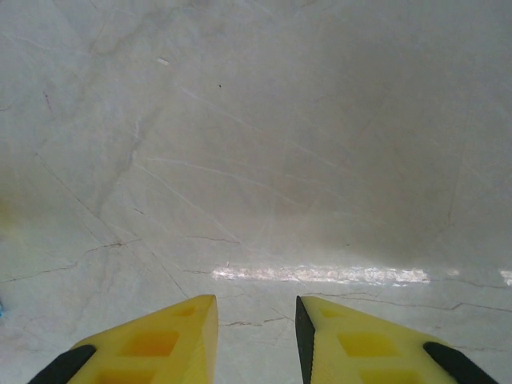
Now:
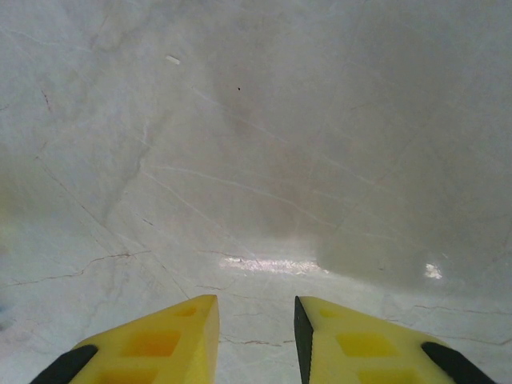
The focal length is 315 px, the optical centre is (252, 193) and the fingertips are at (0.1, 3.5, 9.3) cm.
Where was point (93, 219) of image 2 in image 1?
[88, 211]
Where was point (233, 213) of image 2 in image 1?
[216, 198]
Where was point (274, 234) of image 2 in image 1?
[252, 216]
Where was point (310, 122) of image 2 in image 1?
[281, 114]
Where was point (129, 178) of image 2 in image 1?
[122, 170]
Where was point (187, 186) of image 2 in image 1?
[175, 175]
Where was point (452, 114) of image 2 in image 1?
[397, 103]
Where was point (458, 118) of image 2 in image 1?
[402, 107]
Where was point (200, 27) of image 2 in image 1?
[186, 33]
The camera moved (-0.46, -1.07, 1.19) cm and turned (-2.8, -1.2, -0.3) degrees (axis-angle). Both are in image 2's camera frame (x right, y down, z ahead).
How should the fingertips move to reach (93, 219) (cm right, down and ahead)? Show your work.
In image 1: (88, 211)
Lens distortion: small
Corrected for the turn = (88, 211) rotated by (2.8, 1.2, 0.3) degrees = (96, 195)
Parallax in y = 195 − 219 = -24 px
Pixels from centre = 195 − 193 = 2 px
Depth = (focal length × move down − pixels from centre × move ahead) / parallax = (315 × (-1.07) − 2 × 1.19) / (-24) = (-337.05 − 2.38) / (-24) = -339.43 / (-24) = 14.1 cm
Right of the camera = (x − centre x) × depth / focal length = (93 − 252) × 14.1 / 315 = -7.1 cm
Down from the camera = (y − centre y) × depth / focal length = (219 − 193) × 14.1 / 315 = 1.2 cm
Offset = (right, down, depth) − fingertips = (-7.1, 1.2, 14.1) − (0.1, 3.5, 9.3) = (-7.2, -2.3, 4.8) cm
Between the fingers? no
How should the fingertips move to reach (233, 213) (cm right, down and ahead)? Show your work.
In image 1: (216, 198)
Lens distortion: small
Corrected for the turn = (216, 198) rotated by (2.8, 1.2, 0.3) degrees = (223, 182)
Parallax in y = 182 − 213 = -31 px
Pixels from centre = 182 − 193 = -11 px
Depth = (focal length × move down − pixels from centre × move ahead) / parallax = (315 × (-1.07) − (-11) × 1.19) / (-31) = (-337.05 − (-13.09)) / (-31) = -323.96 / (-31) = 10.5 cm
Right of the camera = (x − centre x) × depth / focal length = (233 − 252) × 10.5 / 315 = -0.6 cm
Down from the camera = (y − centre y) × depth / focal length = (213 − 193) × 10.5 / 315 = 0.7 cm
Offset = (right, down, depth) − fingertips = (-0.6, 0.7, 10.5) − (0.1, 3.5, 9.3) = (-0.7, -2.8, 1.2) cm
Between the fingers? no
